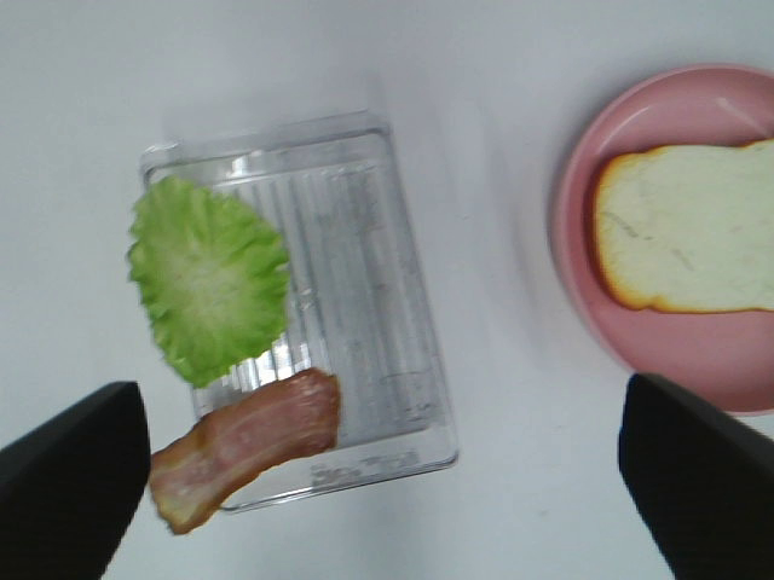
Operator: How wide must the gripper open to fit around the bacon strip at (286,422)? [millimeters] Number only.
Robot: 43
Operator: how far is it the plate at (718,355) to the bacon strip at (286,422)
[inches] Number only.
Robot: 10.5
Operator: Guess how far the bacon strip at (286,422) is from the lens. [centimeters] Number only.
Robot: 35.2
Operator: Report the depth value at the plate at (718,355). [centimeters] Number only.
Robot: 37.1
